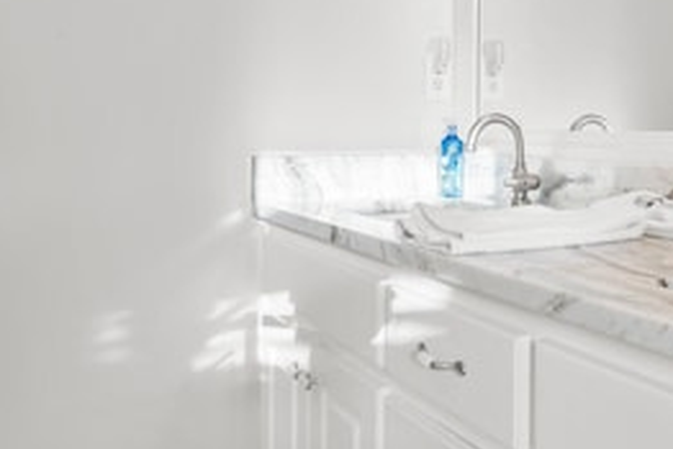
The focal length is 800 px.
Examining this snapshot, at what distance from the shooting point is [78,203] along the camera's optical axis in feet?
5.66

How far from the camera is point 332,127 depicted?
1.91 meters

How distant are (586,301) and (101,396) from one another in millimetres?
1270

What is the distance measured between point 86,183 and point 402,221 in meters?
0.77

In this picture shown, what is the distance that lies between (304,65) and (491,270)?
1.06 m

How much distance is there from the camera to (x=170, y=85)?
1.76m

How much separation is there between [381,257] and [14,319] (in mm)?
859

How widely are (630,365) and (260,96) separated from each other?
1263 mm

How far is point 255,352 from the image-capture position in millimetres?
1898

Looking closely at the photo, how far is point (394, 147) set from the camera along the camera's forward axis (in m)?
1.98

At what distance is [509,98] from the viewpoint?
1.96 m

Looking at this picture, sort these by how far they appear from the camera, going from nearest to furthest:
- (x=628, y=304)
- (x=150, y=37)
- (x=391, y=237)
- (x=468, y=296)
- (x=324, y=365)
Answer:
(x=628, y=304) < (x=468, y=296) < (x=391, y=237) < (x=324, y=365) < (x=150, y=37)

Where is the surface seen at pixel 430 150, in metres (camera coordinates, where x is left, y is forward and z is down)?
(-0.24, 2.00, -0.19)

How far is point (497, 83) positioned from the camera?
1968mm

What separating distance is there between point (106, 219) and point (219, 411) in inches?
19.6

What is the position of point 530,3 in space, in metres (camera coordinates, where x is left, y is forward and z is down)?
(-0.48, 1.87, -0.54)

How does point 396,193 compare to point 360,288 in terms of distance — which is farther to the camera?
point 396,193

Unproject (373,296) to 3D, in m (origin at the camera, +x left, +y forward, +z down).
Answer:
(-0.06, 1.25, 0.11)

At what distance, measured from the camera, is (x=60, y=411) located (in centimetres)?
176

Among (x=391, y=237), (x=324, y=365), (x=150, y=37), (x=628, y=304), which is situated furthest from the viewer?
(x=150, y=37)

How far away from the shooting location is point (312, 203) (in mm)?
1822

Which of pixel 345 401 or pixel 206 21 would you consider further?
pixel 206 21

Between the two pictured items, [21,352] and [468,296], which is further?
[21,352]
